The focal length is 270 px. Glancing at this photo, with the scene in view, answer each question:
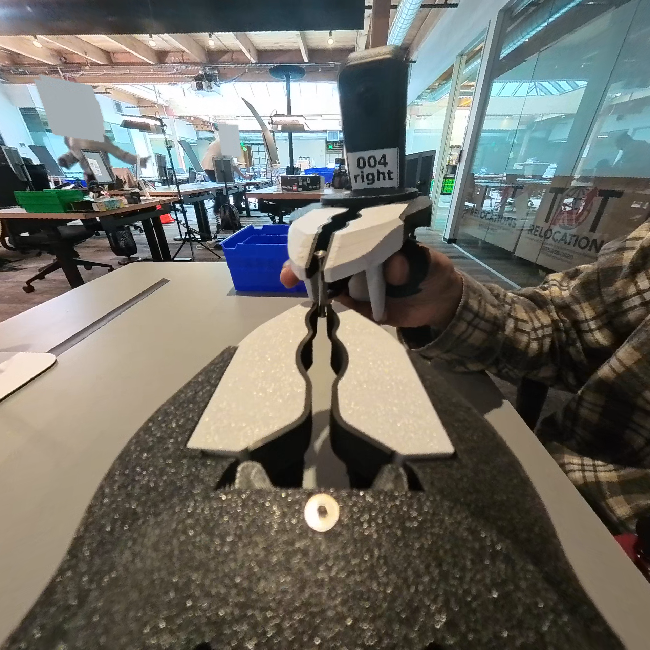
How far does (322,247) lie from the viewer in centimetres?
13.2

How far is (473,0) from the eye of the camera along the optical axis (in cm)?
335.9

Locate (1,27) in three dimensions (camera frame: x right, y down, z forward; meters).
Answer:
(-4.059, -3.740, 3.425)

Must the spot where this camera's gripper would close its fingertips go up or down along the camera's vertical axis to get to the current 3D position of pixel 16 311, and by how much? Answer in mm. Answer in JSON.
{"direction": "up", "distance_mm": 95}

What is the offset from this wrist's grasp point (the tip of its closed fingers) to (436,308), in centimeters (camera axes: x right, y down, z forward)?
(9.1, -0.3, 7.9)

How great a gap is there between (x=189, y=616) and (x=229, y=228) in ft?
17.586

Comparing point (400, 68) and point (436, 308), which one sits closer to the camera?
point (400, 68)

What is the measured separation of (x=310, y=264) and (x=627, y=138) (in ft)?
8.953

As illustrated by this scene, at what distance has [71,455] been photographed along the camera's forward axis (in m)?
0.247

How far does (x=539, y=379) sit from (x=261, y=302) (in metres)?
0.448

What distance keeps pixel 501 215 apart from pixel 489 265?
1.765 ft

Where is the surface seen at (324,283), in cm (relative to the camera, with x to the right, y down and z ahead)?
(0.0, -1.9, 12.5)

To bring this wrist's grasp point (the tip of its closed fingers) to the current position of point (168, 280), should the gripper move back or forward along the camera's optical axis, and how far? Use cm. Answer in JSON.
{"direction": "forward", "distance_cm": 49.7}

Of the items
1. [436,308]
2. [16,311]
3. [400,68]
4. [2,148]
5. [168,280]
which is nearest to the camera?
[400,68]

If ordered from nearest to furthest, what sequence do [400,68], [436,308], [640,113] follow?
[400,68], [436,308], [640,113]

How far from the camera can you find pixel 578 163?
2049mm

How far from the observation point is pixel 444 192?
4680mm

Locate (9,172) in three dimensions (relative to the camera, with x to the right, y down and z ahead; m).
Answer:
(-2.954, -1.430, 2.552)

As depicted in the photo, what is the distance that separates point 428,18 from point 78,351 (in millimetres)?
7185

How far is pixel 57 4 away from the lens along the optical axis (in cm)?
324.1

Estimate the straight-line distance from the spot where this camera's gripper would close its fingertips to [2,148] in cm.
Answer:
434.7

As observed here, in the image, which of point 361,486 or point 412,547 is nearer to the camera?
point 412,547

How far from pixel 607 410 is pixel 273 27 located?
15.292 ft

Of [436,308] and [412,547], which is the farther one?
[436,308]

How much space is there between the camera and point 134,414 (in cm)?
28.8

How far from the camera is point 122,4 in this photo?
10.450ft

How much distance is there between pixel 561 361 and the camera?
313mm
